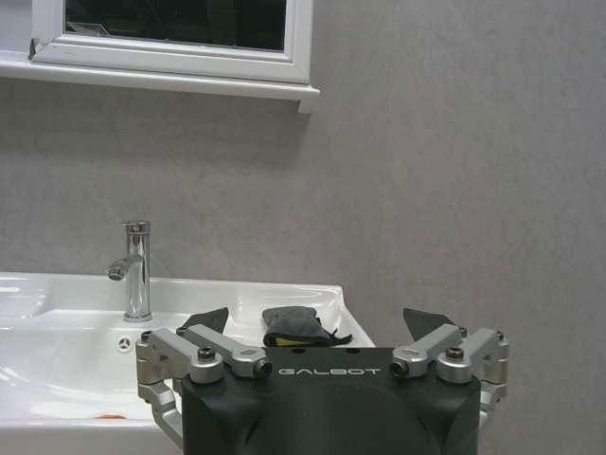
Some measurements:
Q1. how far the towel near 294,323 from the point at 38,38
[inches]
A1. 25.1 inches.

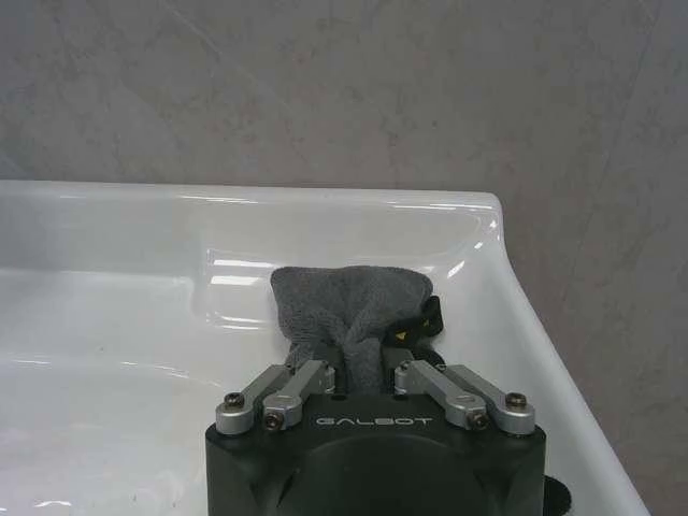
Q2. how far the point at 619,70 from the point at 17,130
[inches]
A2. 15.7 inches.

